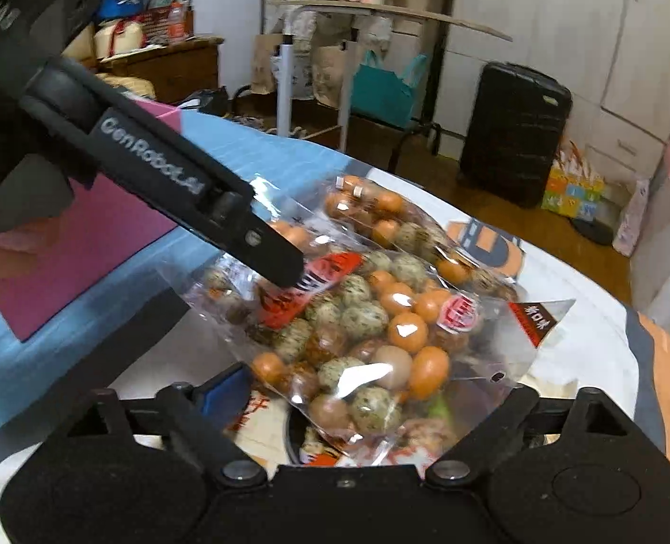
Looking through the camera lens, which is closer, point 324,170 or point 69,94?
point 69,94

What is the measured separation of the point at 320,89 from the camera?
1.434m

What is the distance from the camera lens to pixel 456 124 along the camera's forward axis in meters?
1.467

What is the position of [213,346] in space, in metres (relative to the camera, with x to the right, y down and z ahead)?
(-0.078, 0.047, 0.215)

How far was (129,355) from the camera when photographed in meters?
0.206

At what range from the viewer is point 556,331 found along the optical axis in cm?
24.3

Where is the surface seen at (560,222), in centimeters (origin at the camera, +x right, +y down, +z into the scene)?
(95.7, -22.3, 128.3)

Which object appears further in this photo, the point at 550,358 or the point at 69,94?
the point at 550,358

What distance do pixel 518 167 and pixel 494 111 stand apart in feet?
0.805

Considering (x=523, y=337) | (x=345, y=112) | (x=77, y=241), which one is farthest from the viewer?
(x=345, y=112)

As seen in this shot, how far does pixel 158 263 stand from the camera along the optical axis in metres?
0.275

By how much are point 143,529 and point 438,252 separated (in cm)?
17.1

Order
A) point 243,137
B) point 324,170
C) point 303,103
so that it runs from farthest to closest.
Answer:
point 303,103 > point 243,137 > point 324,170

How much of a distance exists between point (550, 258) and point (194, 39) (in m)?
1.373

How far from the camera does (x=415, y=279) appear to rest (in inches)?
5.64

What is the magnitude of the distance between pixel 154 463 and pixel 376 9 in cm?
86.8

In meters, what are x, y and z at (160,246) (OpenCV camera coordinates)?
(-0.157, -0.024, 0.290)

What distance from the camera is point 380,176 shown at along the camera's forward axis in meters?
0.393

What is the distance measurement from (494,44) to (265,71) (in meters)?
1.108

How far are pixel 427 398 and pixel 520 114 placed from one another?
134.0 centimetres

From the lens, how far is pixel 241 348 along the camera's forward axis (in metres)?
0.147

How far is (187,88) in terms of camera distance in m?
1.130

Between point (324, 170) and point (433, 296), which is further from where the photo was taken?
point (324, 170)
